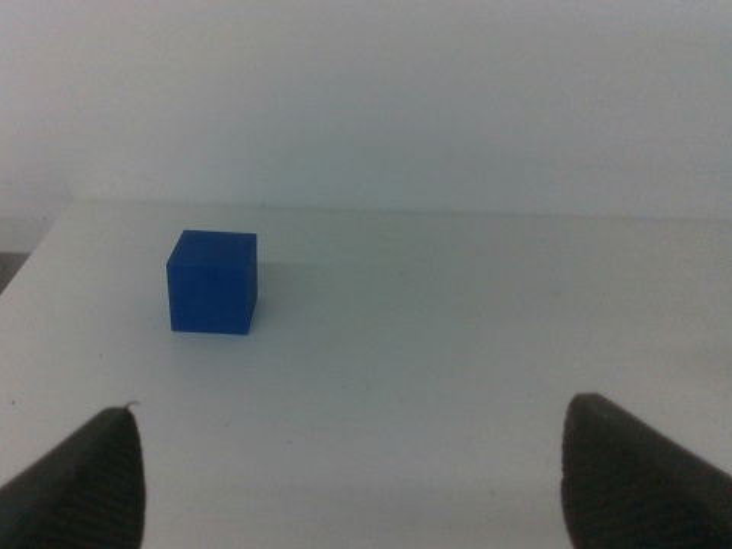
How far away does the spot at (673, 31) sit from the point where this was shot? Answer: Around 23in.
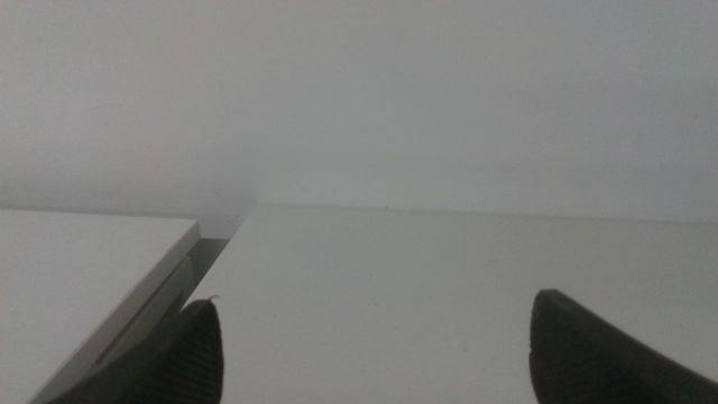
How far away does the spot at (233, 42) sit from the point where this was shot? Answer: Around 23in.
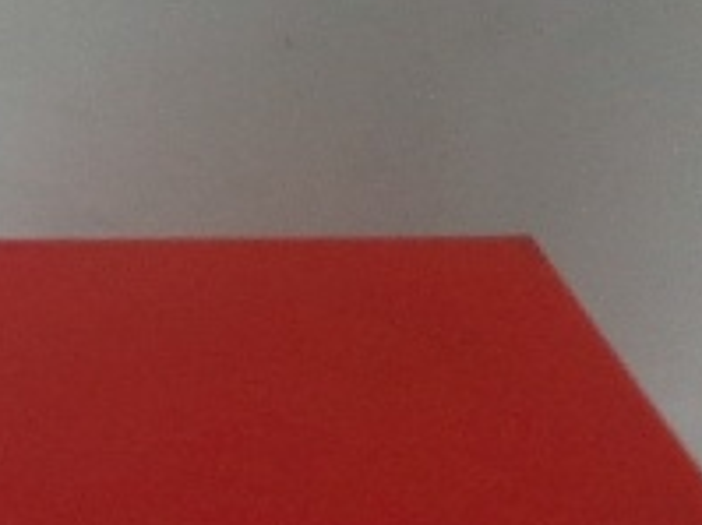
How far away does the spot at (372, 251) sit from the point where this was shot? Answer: Around 5in.
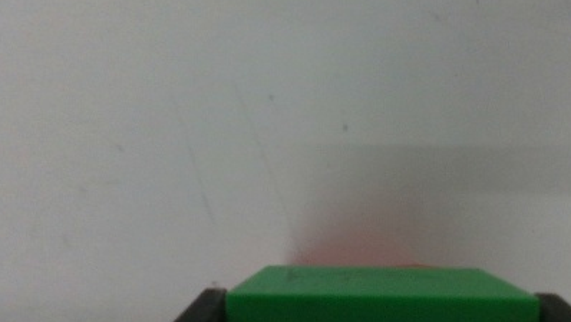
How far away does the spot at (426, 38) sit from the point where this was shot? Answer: Around 10in.
